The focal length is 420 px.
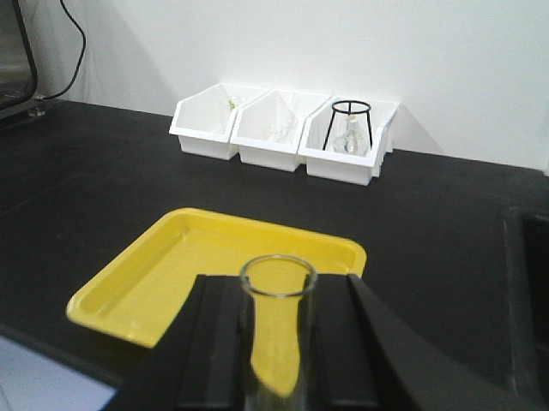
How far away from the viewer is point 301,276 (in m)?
0.110

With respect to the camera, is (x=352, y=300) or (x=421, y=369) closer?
(x=421, y=369)

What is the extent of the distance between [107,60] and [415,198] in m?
0.968

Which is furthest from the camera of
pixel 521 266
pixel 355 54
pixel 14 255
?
pixel 355 54

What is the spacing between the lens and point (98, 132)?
1142 mm

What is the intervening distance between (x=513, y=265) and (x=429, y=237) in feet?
0.405

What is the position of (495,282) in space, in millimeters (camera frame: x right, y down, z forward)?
(309, 126, 596)

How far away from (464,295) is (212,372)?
575 mm

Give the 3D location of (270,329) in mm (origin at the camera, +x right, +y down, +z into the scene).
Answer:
(-1, 32, 99)

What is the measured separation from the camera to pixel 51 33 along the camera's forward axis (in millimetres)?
1289

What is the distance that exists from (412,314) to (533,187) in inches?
18.44

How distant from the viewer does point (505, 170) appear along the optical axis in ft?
2.944

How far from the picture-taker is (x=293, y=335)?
0.099m

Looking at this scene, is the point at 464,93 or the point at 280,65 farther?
the point at 280,65

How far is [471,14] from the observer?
0.836 meters

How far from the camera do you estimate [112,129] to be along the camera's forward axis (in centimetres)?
115.9

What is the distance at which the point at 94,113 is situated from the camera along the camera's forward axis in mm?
1277

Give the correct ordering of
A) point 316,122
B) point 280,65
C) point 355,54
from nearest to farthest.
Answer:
point 316,122 < point 355,54 < point 280,65

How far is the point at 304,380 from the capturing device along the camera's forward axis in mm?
96

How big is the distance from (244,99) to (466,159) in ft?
1.830

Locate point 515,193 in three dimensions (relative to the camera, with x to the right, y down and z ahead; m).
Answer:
(0.460, 0.002, 0.814)

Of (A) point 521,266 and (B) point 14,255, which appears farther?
(B) point 14,255

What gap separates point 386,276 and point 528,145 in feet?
1.694
